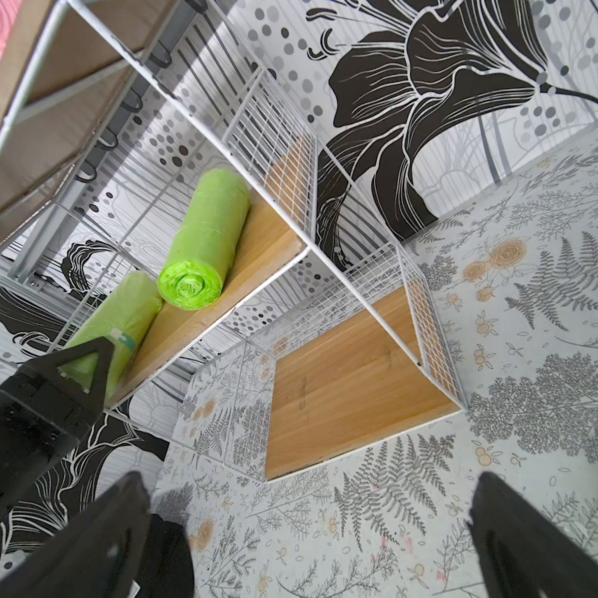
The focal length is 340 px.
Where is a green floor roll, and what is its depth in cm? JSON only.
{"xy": [192, 277], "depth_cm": 24.9}
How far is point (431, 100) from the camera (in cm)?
44.6
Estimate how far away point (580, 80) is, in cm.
41.2
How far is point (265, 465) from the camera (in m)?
0.482
